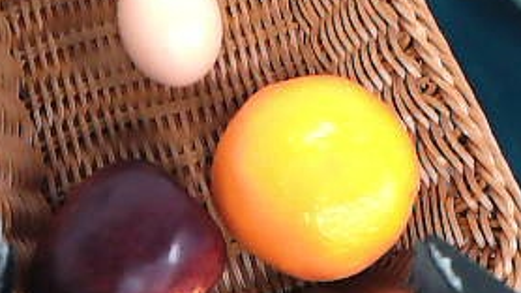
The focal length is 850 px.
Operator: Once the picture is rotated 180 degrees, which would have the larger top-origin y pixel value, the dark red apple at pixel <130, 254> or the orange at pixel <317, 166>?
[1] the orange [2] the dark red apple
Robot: [1]
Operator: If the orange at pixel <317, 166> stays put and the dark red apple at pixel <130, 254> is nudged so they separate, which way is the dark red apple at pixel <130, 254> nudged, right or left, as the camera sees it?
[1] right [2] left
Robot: [2]
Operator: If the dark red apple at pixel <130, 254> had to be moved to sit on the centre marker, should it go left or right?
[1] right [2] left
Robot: [1]
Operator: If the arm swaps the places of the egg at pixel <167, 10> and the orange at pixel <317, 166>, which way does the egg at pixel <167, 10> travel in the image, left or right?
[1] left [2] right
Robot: [2]
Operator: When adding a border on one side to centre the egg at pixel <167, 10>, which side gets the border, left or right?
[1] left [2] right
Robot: [1]
